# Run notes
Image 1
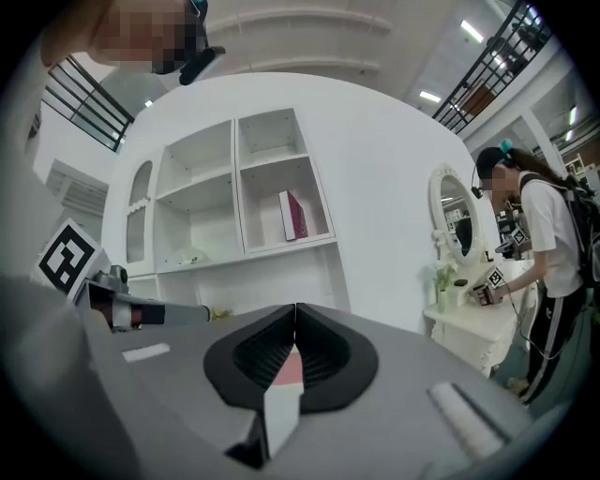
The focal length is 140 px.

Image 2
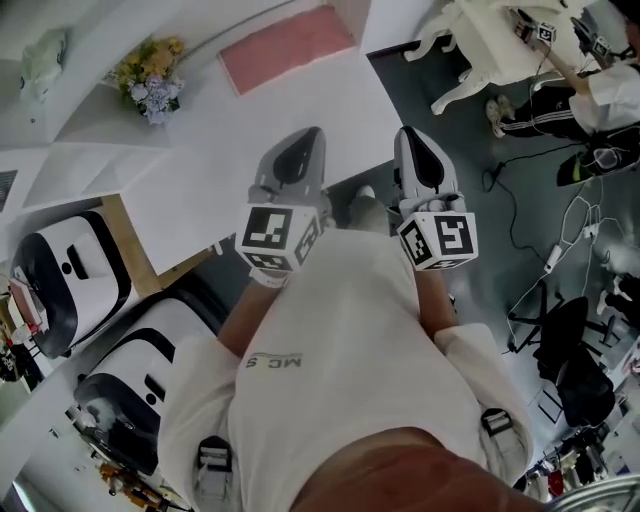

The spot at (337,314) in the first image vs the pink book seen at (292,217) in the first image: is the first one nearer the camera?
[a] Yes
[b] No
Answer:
[a]
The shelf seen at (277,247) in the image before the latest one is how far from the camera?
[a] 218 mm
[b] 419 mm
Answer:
[b]
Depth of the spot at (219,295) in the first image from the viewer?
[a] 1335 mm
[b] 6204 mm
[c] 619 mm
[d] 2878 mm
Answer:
[c]
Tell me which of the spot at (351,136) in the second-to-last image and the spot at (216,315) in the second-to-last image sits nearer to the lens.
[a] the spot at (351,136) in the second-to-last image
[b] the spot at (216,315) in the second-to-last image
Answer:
[b]
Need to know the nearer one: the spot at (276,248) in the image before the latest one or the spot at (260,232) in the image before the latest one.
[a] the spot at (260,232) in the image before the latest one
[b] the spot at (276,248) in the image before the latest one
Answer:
[b]
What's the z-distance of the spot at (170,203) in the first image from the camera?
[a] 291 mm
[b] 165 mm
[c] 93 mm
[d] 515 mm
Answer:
[d]
